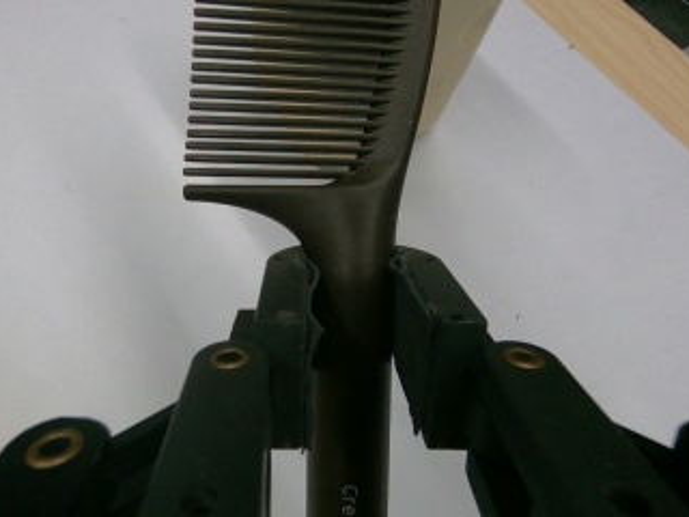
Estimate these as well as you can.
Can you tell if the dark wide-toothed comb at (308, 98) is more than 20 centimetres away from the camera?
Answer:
No
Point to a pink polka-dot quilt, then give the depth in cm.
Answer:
I don't see any pink polka-dot quilt in this image.
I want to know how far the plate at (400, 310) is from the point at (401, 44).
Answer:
There isn't a plate in this view.
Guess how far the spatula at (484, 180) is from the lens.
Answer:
I'd need a view that shows the spatula, and this one doesn't.
